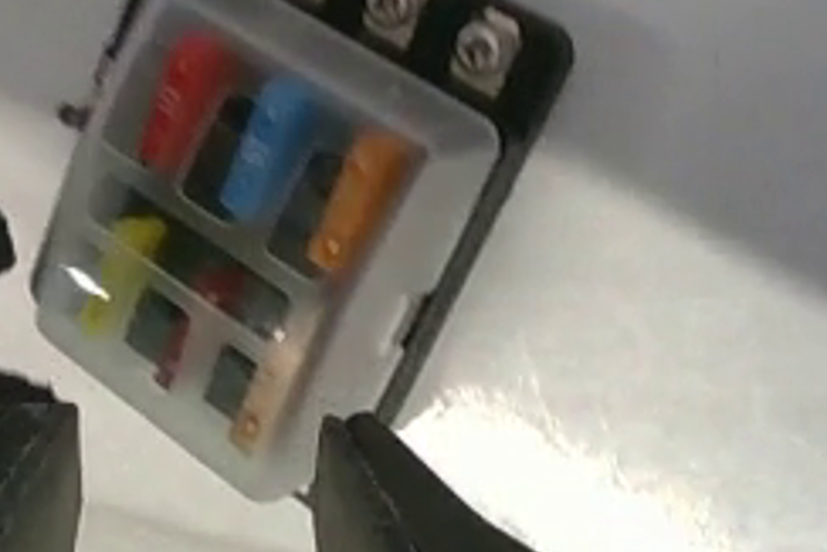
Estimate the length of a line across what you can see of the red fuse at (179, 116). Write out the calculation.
Physical size: about 2.1 cm
Opposite edges: (158, 171), (212, 36)
Apparent size = sqrt((212 - 158)^2 + (171 - 36)^2) = 145 px
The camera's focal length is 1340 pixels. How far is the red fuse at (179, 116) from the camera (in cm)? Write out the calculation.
Depth = focal length * physical size / apparent size = 1340 * 2.1 / 145 = 19.4 cm
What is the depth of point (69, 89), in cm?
23.3
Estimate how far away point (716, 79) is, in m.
0.172
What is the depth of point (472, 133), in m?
0.183
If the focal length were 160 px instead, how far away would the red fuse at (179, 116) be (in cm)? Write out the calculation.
Depth = focal length * physical size / apparent size = 160 * 2.1 / 145 = 2.3 cm
